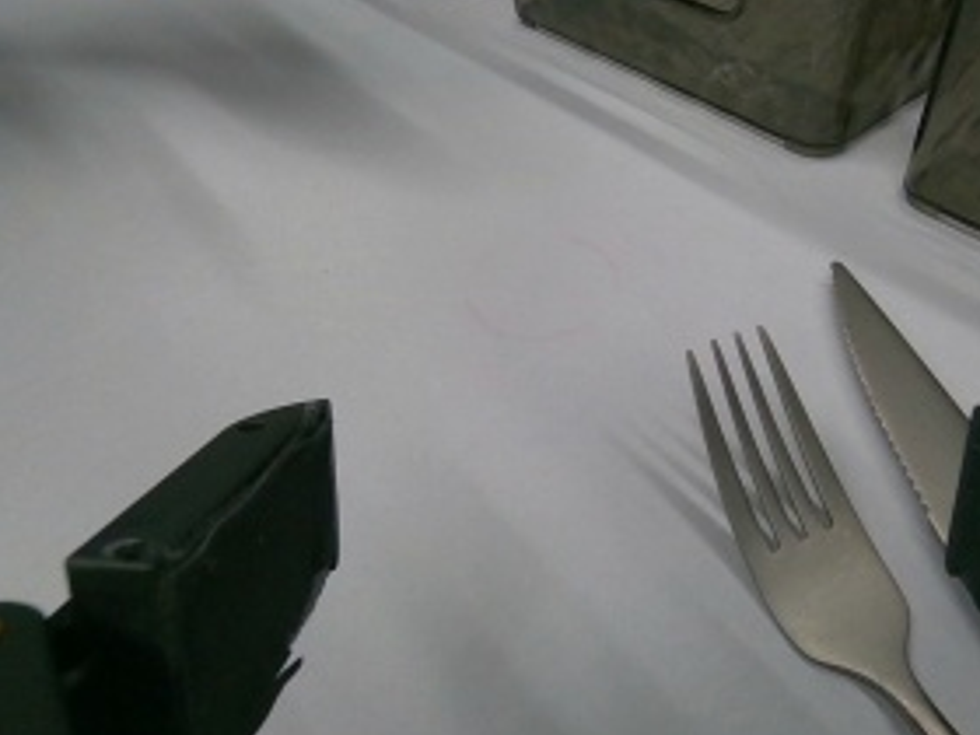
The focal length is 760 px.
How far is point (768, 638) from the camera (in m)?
0.129
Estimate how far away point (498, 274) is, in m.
0.198
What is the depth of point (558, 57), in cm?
27.6
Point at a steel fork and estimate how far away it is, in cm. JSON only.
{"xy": [806, 540], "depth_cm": 14.0}
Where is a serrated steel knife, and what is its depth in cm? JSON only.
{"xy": [897, 397], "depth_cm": 15.9}
